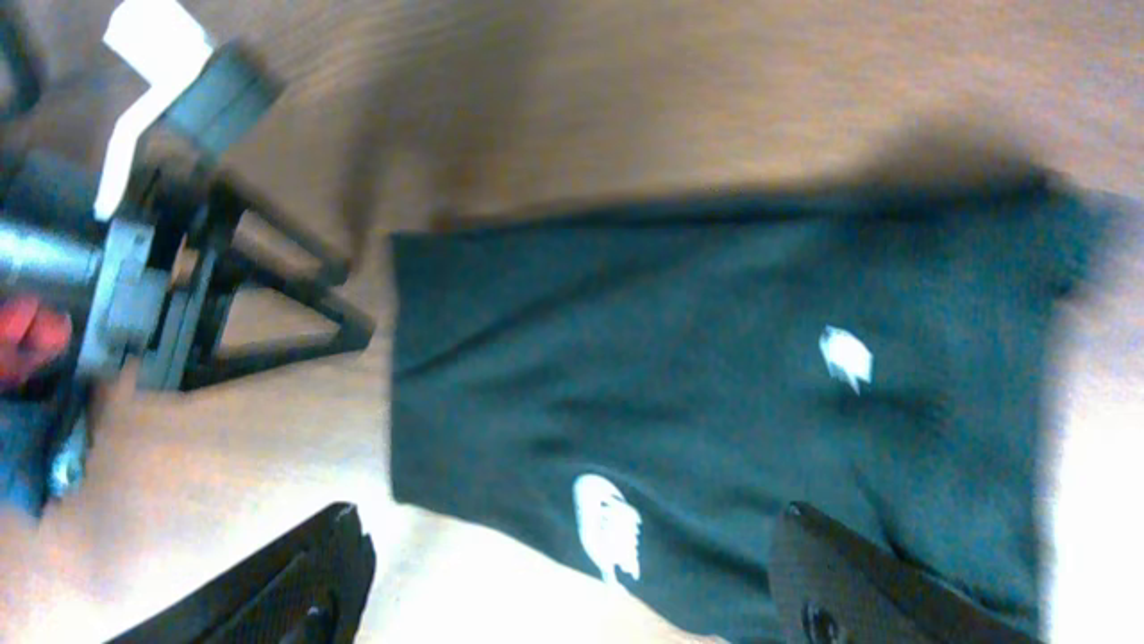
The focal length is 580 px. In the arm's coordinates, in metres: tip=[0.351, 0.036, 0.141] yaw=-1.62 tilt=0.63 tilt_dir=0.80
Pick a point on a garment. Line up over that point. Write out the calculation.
Garment: at (740, 355)
Where the gripper would land: (749, 404)
Gap right in the image ≈ -0.004 m
Gap up in the image ≈ 0.019 m
Image right, in the arm's axes = (cos(yaw), sin(yaw)) = (cos(-1.62), sin(-1.62)) = (-0.049, -0.999)
Image up, in the arm's axes = (-sin(yaw), cos(yaw)) = (0.999, -0.049)
Move = gap right * image right + gap up * image up = -0.004 * (-0.049, -0.999) + 0.019 * (0.999, -0.049) = (0.019, 0.003) m
Target = tip + move = (0.351, 0.036) + (0.019, 0.003) = (0.370, 0.039) m
Distance to move = sqrt(0.019^2 + 0.003^2) = 0.019 m
Lined up before moving (within 0.02 m)? 0.019 < 0.02, so yes
